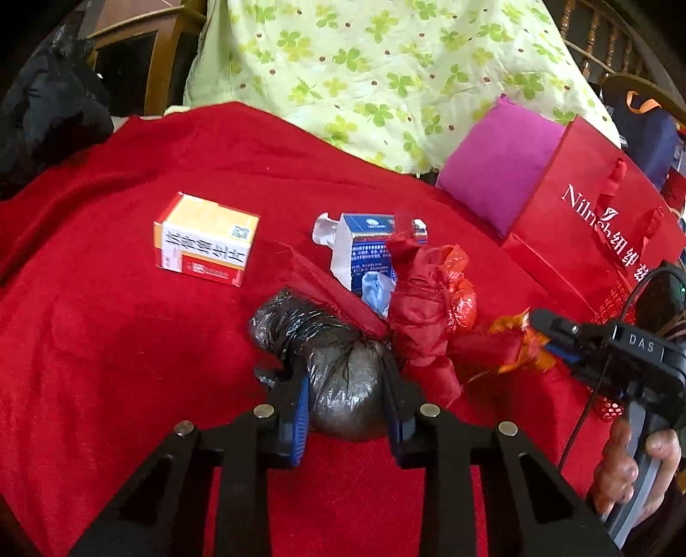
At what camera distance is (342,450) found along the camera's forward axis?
13.8 centimetres

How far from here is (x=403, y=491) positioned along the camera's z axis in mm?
124

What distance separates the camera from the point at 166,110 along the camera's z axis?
48.9cm

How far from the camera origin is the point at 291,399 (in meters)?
0.087

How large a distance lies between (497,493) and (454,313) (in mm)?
146

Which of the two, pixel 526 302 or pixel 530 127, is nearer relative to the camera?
pixel 526 302

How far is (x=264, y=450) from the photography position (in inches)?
2.62

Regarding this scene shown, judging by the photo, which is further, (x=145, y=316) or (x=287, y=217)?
(x=287, y=217)

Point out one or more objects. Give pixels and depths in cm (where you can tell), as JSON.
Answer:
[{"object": "magenta cushion", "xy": [501, 167], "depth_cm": 46.7}, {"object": "pale blue scrap", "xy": [377, 291], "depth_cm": 19.0}, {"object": "red blanket", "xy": [106, 343]}, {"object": "knotted black plastic bag", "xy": [329, 364], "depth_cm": 11.5}, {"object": "crumpled red plastic bag", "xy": [428, 309], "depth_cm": 14.9}, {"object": "orange wrapper", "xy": [521, 343], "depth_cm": 15.0}]

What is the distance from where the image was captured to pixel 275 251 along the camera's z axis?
25.6 cm

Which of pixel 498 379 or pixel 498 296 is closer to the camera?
pixel 498 379

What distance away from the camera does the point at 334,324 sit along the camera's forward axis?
0.141 meters

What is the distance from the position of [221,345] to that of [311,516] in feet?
0.409

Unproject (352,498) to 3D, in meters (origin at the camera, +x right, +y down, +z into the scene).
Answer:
(0.006, 0.116, 0.117)

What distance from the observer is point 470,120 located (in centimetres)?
61.6

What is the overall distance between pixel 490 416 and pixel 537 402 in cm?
7.9

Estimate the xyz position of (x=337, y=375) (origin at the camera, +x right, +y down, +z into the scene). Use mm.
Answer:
(-2, 35, 111)

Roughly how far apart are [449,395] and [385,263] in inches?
5.17
